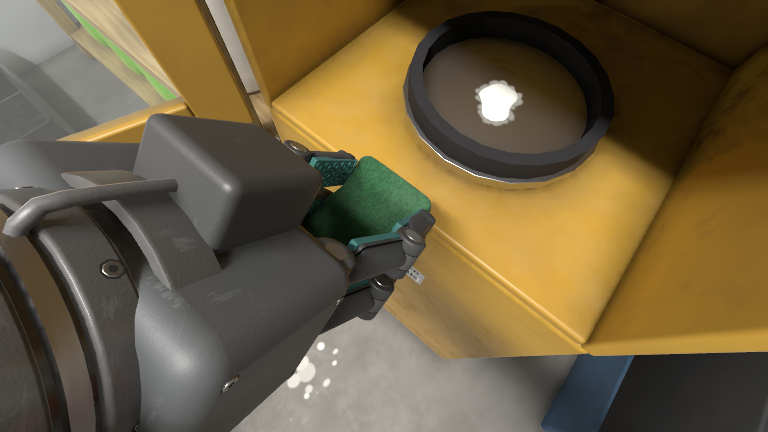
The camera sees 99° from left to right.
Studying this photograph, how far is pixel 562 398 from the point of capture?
0.762 metres

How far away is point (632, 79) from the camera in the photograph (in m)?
0.385

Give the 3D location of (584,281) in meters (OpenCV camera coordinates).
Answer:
(0.173, 0.056, 0.285)

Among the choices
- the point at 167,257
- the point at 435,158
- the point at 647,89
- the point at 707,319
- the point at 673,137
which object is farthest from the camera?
the point at 647,89

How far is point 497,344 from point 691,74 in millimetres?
399

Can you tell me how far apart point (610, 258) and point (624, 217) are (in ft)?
0.155

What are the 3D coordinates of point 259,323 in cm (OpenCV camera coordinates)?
(-2.7, 2.3, 7.2)

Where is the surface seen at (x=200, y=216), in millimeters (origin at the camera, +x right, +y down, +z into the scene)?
(-41, 0, 75)

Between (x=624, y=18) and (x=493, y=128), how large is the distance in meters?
0.282

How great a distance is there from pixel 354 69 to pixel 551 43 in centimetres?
21.8

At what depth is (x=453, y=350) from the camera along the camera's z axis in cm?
64.7

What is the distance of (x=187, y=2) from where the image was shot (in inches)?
9.22

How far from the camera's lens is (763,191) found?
20.9cm

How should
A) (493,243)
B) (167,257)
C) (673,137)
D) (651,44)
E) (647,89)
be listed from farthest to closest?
(651,44) > (647,89) > (673,137) > (493,243) > (167,257)

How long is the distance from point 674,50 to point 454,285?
0.398 meters

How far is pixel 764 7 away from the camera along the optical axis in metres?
0.350

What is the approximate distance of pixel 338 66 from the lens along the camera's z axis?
37.5 centimetres

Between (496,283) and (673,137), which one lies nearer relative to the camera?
(496,283)

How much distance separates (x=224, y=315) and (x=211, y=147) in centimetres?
3.8

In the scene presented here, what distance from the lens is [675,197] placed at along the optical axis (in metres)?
0.308

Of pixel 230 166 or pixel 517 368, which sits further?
pixel 517 368

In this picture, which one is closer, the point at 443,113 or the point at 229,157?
the point at 229,157

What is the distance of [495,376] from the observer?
32.00 inches
